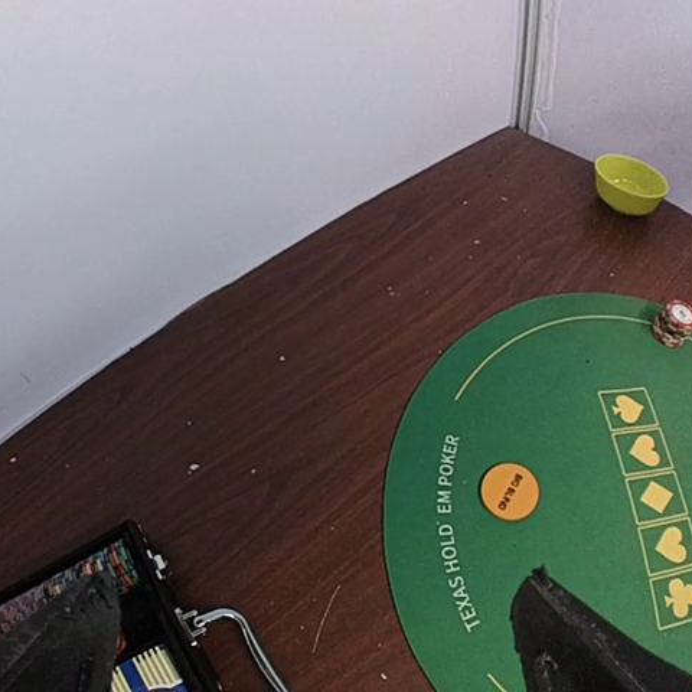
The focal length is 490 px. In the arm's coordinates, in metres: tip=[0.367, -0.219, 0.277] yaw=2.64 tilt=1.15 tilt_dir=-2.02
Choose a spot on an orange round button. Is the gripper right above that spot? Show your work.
Orange round button: at (509, 490)
Going straight down, the gripper lands at: (363, 675)
Offset right in the picture ≈ 0.122 m
Offset up in the picture ≈ 0.134 m
Picture right, in the arm's axes = (cos(yaw), sin(yaw)) = (cos(2.64), sin(2.64)) = (-0.877, 0.481)
Picture up, in the arm's axes = (-sin(yaw), cos(yaw)) = (-0.481, -0.877)
Move = offset right × picture right + offset up × picture up = 0.122 × (-0.877, 0.481) + 0.134 × (-0.481, -0.877) = (-0.171, -0.059) m
Target = tip + move = (0.367, -0.219) + (-0.171, -0.059) = (0.196, -0.278) m
Distance to move = √((-0.171)² + (-0.059)²) = 0.181 m
Lined up (within 0.02 m)? 0.181 ≥ 0.02, so no
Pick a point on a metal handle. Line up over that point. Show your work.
Metal handle: at (221, 613)
Going straight down, the gripper lands at: (363, 675)
Offset right in the picture ≈ -0.102 m
Offset up in the picture ≈ 0.044 m
Picture right, in the arm's axes = (cos(yaw), sin(yaw)) = (cos(2.64), sin(2.64)) = (-0.877, 0.481)
Picture up, in the arm's axes = (-sin(yaw), cos(yaw)) = (-0.481, -0.877)
Move = offset right × picture right + offset up × picture up = -0.102 × (-0.877, 0.481) + 0.044 × (-0.481, -0.877) = (0.068, -0.088) m
Target = tip + move = (0.367, -0.219) + (0.068, -0.088) = (0.435, -0.307) m
Distance to move = √(0.068² + (-0.088)²) = 0.111 m
Lined up already (within 0.02 m)? 0.111 ≥ 0.02, so no
